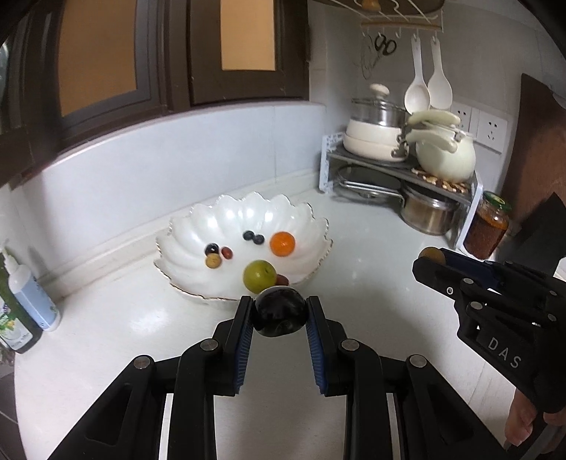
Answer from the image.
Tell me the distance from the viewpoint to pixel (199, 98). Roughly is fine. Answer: about 41 cm
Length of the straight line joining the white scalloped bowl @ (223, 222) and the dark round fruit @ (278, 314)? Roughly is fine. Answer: about 37 cm
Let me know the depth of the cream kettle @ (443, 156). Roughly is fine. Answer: about 38 cm
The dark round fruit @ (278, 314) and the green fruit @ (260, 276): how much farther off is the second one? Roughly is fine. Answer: about 20 cm
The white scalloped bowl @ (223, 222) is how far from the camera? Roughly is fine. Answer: about 45 cm
